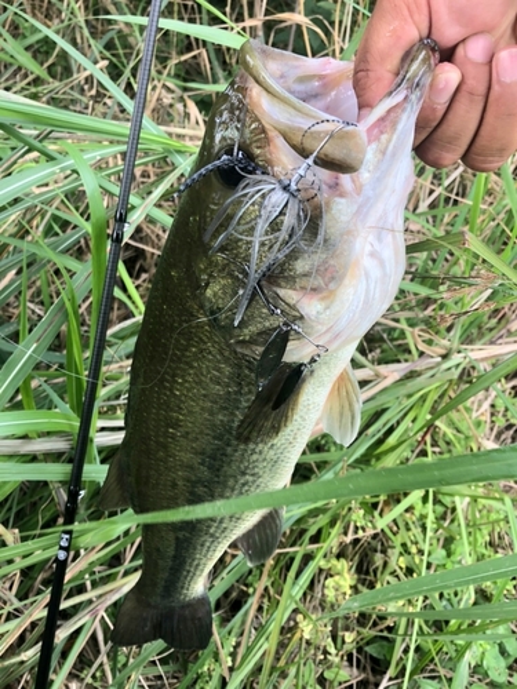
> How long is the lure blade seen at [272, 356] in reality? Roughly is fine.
about 3 centimeters
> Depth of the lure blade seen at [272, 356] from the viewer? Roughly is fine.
about 45 centimeters
